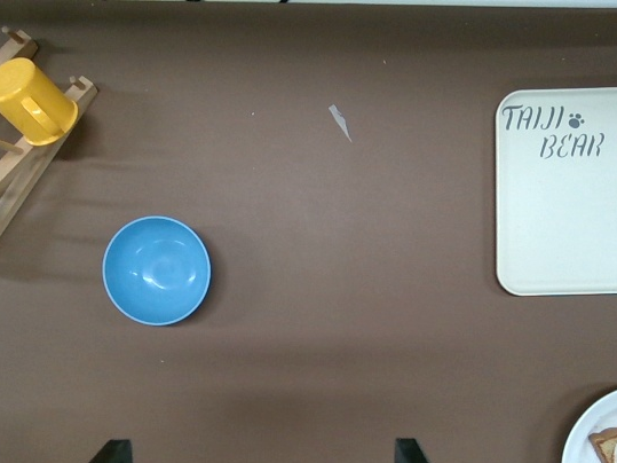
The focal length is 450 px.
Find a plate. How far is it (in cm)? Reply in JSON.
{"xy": [576, 159], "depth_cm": 57.2}
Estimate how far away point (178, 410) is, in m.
0.602
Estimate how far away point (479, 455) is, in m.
0.592
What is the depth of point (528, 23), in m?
0.569
